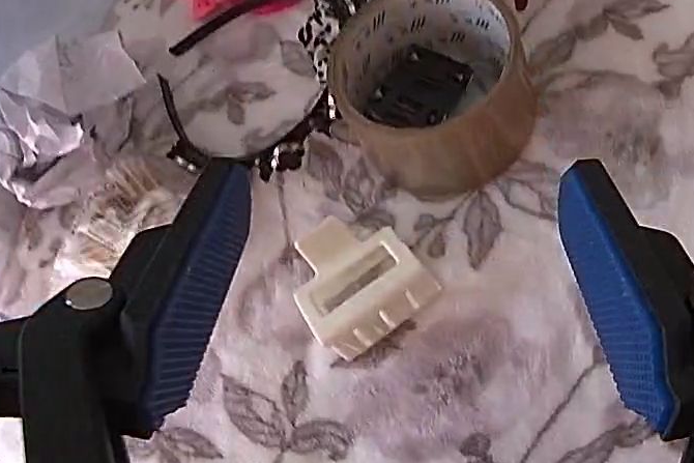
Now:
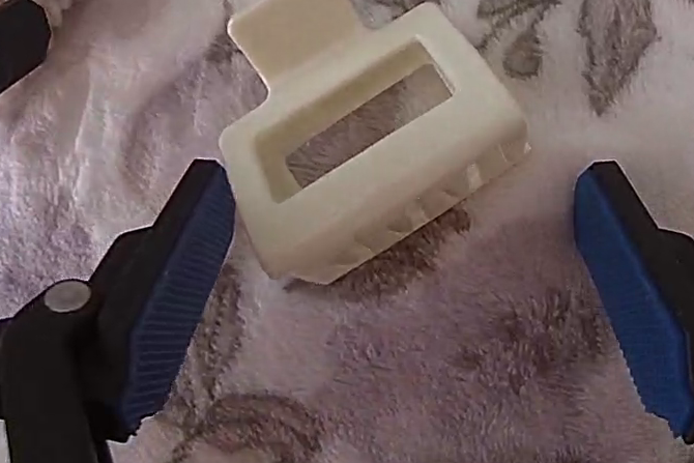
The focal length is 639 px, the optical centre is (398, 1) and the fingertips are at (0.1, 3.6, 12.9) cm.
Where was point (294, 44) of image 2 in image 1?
[326, 251]
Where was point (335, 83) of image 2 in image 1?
[344, 266]
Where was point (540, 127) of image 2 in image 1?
[446, 278]
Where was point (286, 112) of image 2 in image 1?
[321, 281]
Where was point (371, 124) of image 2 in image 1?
[362, 283]
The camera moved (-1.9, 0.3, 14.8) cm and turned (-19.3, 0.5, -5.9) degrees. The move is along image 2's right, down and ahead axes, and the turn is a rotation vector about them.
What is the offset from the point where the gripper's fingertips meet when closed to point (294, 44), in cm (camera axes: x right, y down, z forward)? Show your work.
Match in image 1: (326, 251)
Lens distortion: too large to triangulate
Depth ≈ 12.1 cm
Right of the camera = (x - centre x) × depth / focal length = (294 - 398) × 12.1 / 639 = -2.0 cm
Down from the camera = (y - centre y) × depth / focal length = (44 - 1) × 12.1 / 639 = 0.8 cm
From the fingertips = (right, down, depth) - fingertips = (-2.0, 0.8, 12.1) - (0.1, 3.6, 12.9) = (-2.1, -2.8, -0.8) cm
Between the fingers? no
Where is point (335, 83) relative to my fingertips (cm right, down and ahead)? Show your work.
Match in image 1: (344, 266)
Lens distortion: too large to triangulate
Depth ≈ 11.8 cm
Right of the camera = (x - centre x) × depth / focal length = (335 - 398) × 11.8 / 639 = -1.2 cm
Down from the camera = (y - centre y) × depth / focal length = (83 - 1) × 11.8 / 639 = 1.5 cm
From the fingertips = (right, down, depth) - fingertips = (-1.2, 1.5, 11.8) - (0.1, 3.6, 12.9) = (-1.3, -2.1, -1.1) cm
Between the fingers? no
